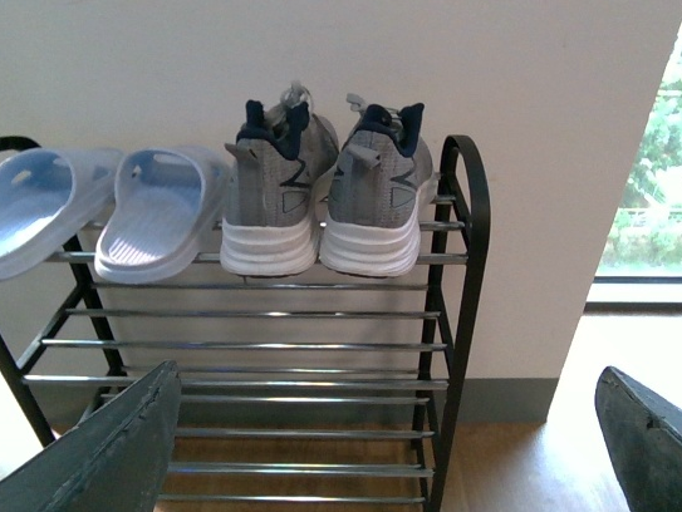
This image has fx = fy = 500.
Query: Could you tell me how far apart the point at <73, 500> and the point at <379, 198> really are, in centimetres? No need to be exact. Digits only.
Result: 31
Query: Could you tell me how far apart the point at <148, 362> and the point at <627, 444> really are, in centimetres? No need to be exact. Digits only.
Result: 79
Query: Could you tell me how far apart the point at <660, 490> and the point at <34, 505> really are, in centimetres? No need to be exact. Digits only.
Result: 9
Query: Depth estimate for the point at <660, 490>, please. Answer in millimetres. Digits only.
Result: 79
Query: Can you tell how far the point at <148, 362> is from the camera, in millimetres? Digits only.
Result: 782
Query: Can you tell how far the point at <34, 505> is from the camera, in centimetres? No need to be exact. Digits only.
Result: 6
